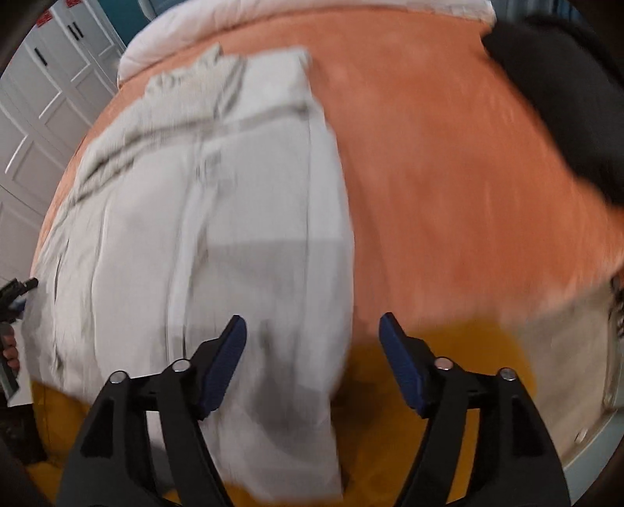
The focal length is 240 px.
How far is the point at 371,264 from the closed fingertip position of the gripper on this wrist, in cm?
6.2

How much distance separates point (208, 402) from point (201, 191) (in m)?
0.157

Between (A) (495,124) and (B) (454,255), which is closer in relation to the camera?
(B) (454,255)

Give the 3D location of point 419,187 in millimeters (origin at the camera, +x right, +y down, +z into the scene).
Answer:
(89, -56, 182)

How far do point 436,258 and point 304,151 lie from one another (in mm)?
129

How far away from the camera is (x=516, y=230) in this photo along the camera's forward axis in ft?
0.495

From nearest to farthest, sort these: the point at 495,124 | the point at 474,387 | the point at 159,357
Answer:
the point at 474,387 → the point at 159,357 → the point at 495,124

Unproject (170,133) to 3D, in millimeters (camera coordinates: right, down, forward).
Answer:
(-157, -133, 209)

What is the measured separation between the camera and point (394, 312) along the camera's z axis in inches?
5.90

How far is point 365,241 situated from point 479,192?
0.118 metres

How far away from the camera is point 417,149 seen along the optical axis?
0.198 meters

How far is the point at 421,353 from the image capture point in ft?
0.262

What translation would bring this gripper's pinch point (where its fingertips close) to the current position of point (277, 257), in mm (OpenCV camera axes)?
(-23, -35, 21)

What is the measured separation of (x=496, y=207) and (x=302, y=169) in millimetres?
170

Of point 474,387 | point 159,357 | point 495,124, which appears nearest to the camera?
point 474,387

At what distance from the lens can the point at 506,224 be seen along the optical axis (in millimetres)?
155

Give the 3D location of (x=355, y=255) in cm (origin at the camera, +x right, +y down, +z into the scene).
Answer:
(3.1, 0.1, 17.0)

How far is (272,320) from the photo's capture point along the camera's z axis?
137 mm

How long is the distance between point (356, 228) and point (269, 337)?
99mm

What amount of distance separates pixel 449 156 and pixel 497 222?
78mm

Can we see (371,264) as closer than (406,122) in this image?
Yes

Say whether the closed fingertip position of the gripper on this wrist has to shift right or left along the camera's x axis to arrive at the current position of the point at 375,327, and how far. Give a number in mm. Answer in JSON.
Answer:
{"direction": "right", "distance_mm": 41}

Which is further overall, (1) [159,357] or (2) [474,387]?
(1) [159,357]

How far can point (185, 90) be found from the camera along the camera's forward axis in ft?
0.840

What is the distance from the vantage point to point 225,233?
0.158m

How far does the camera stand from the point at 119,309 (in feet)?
0.489

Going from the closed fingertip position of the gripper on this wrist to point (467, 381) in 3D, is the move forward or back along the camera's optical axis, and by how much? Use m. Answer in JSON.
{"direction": "back", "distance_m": 0.069}
